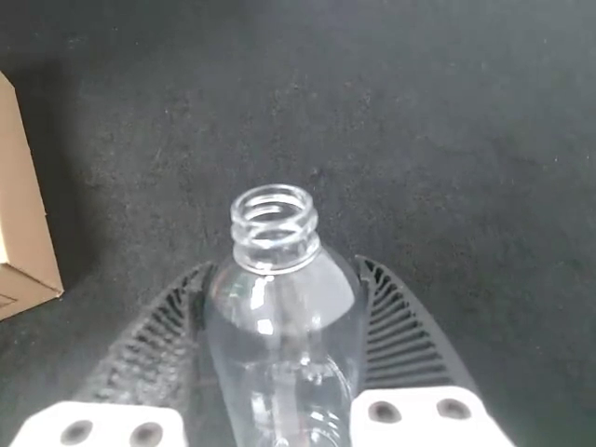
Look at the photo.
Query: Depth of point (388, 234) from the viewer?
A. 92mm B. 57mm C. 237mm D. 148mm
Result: C
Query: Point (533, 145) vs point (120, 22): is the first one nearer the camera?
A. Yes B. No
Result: A
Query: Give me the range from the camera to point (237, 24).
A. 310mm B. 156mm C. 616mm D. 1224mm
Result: A
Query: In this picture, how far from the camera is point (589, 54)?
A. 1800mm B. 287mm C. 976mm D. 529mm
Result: B
